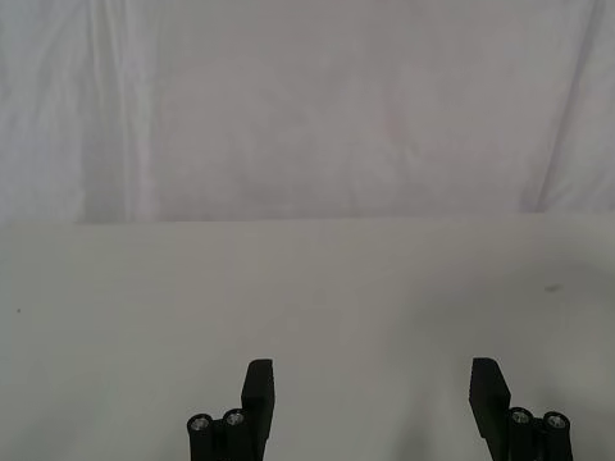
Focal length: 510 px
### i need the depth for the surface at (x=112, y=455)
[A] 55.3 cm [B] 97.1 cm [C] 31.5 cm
C

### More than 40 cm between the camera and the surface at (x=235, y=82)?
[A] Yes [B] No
A

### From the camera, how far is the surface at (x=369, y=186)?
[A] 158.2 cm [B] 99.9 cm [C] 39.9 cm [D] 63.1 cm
D

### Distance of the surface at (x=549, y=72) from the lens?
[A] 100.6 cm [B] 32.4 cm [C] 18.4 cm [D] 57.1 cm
D

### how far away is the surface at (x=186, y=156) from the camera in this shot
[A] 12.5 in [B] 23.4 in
B

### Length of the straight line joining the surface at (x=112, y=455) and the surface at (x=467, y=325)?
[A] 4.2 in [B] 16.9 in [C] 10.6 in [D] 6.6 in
C

